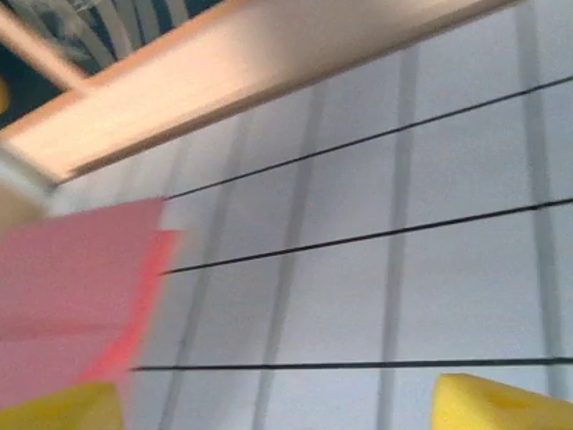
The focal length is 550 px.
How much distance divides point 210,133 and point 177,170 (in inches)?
2.36

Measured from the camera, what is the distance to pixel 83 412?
78 mm

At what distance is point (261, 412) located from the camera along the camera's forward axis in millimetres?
398

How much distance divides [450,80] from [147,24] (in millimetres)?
328

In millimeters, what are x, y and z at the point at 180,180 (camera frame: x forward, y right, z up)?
(635, -125, 41)

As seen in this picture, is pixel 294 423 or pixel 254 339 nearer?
pixel 294 423

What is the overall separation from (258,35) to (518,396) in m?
0.529

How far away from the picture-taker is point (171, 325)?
508 millimetres

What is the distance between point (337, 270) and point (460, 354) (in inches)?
4.65

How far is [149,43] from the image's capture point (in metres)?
0.604

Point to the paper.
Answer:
(28, 311)

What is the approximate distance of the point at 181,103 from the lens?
0.670 meters

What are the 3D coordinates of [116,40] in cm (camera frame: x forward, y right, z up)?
(61.1, -19.5, 19.9)

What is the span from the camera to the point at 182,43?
59.1 cm

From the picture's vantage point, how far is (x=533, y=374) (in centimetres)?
30.5

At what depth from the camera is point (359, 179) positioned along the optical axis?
0.460 meters

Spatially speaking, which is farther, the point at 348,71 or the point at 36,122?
the point at 36,122

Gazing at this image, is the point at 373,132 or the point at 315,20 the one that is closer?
the point at 373,132
